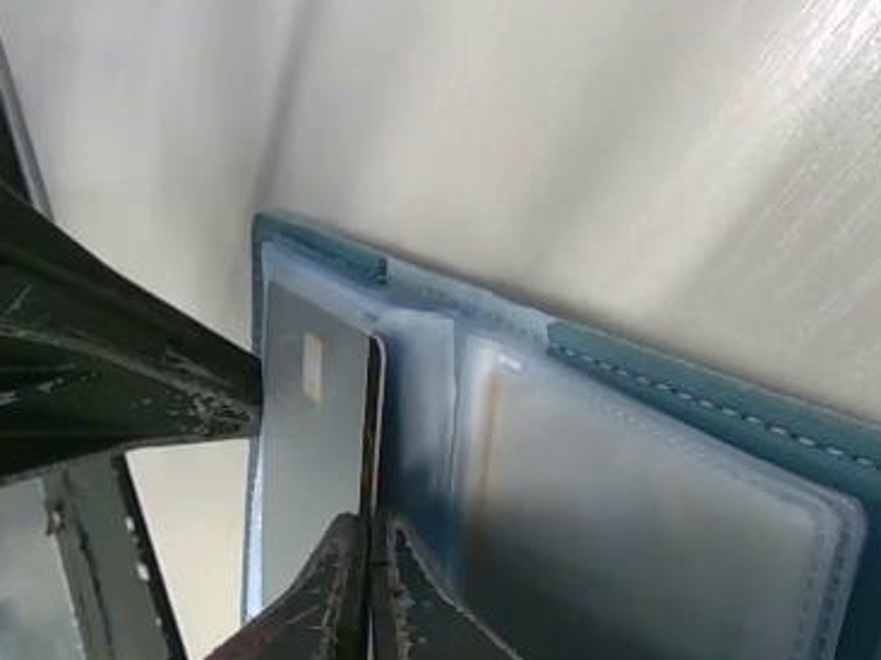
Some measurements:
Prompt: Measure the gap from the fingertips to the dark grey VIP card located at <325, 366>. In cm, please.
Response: approx 3.1 cm

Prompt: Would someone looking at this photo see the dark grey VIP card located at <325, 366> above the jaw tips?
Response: yes

